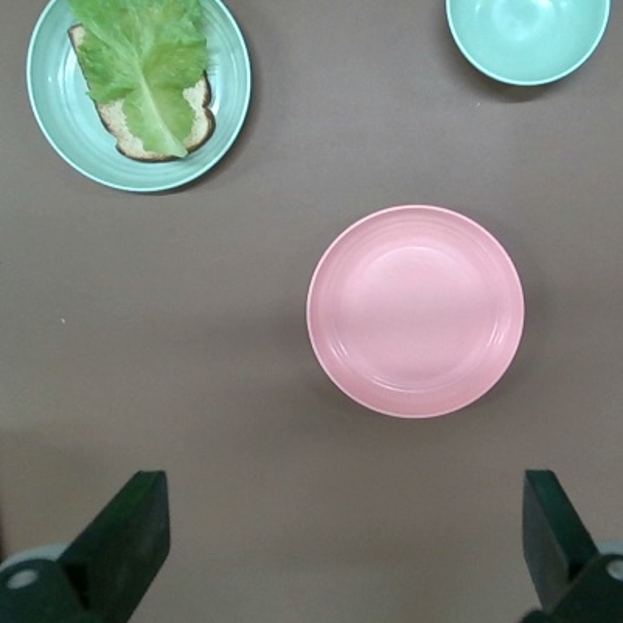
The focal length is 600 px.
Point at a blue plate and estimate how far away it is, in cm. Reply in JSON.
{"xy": [64, 111], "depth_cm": 55.0}
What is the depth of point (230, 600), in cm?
60.8
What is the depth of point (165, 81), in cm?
53.2
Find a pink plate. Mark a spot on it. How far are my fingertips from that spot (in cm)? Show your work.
Where the fingertips would meet: pixel (347, 484), depth ≈ 16.4 cm
Pink plate: pixel (417, 311), depth ≈ 56.9 cm
Forward = object depth - fingertip depth = 56.9 - 16.4 = 40.5 cm
Right of the fingertips ≈ 4.0 cm
Down from the fingertips ≈ -1.1 cm
Total distance = √(forward² + right² + down²) = √(40.5² + 4.0² + (-1.1)²) = 40.7 cm
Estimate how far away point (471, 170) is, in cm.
55.9
